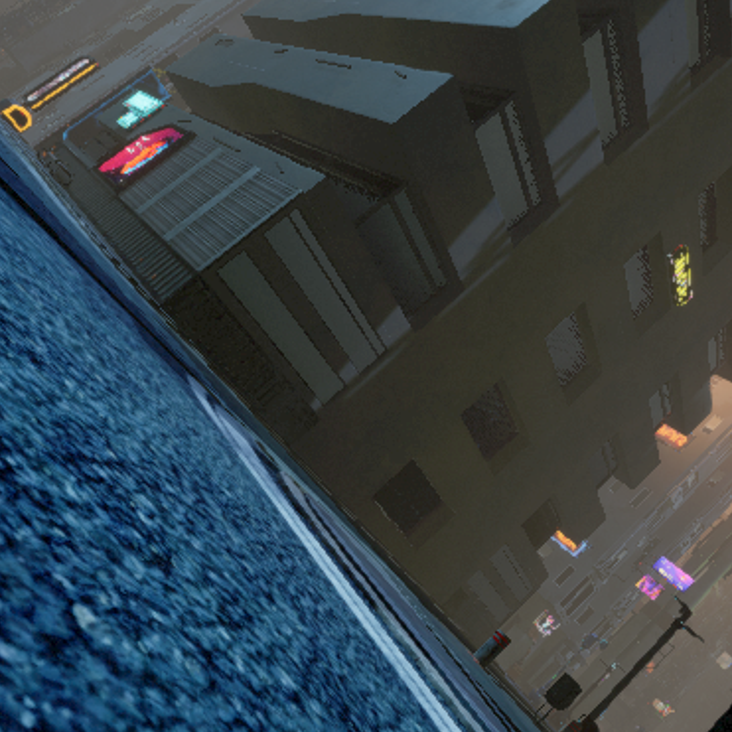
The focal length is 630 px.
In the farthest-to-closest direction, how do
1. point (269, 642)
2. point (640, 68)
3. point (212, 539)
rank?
point (640, 68), point (212, 539), point (269, 642)

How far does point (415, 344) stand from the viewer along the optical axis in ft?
44.9

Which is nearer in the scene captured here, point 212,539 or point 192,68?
point 212,539

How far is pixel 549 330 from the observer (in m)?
15.9

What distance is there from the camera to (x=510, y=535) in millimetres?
19247

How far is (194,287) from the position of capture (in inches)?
416

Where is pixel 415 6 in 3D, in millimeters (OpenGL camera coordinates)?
(1183, 7999, -14512)

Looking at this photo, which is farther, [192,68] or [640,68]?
[192,68]

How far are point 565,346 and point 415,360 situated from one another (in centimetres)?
587

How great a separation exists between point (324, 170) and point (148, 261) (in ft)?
15.2

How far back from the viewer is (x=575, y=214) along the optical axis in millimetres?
14551

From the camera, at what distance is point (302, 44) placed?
18336mm

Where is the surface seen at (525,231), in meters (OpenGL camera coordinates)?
(3.67, 3.01, -14.16)

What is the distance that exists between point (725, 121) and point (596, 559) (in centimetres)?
2315

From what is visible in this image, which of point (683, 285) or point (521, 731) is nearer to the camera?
point (521, 731)

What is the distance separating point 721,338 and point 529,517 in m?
9.81

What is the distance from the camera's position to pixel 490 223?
43.7 ft

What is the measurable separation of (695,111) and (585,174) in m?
3.83

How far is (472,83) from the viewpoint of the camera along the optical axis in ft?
45.2

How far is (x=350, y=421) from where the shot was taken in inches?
538

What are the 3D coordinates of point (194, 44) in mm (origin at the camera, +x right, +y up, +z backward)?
(-8662, 16557, -34495)

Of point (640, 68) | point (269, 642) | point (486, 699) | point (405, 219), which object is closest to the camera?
point (269, 642)

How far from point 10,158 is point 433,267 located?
8.17 m
